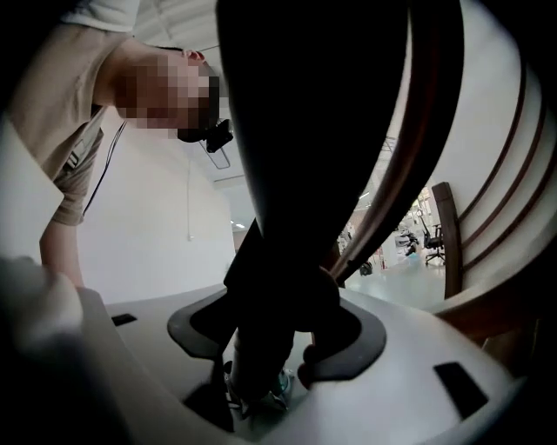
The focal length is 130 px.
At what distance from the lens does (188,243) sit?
4.883 feet

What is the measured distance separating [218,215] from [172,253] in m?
1.620

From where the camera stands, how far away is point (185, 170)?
1.596m

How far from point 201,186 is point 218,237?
107.4cm

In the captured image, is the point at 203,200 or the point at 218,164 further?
the point at 203,200

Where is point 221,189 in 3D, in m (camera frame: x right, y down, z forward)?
(-1.216, -0.676, 2.662)

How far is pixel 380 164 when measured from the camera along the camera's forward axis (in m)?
2.720

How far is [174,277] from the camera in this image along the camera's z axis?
109.2cm

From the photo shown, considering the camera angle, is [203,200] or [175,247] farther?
[203,200]

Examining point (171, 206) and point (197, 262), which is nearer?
point (171, 206)

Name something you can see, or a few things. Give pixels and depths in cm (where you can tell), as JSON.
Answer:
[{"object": "dark nozzle", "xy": [279, 261]}, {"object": "white wall", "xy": [157, 243], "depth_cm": 96.9}]

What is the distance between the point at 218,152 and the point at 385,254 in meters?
3.707

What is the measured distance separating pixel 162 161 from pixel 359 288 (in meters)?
3.477

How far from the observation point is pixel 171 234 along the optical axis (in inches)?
47.35

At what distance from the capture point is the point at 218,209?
2794mm

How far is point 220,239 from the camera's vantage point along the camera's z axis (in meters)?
2.615

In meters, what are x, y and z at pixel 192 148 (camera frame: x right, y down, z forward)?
(-1.233, -1.048, 1.567)

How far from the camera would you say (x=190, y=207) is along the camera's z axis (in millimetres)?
1653
